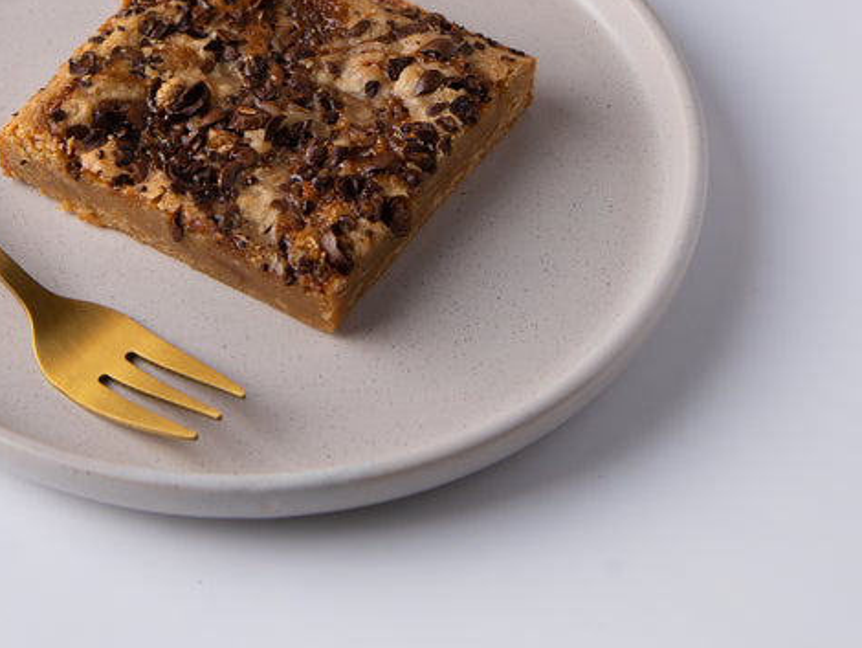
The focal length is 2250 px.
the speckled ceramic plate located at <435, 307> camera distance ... 488 mm
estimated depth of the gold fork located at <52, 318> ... 486 mm
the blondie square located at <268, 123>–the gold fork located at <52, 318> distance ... 65 mm
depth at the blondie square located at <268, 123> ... 502 mm
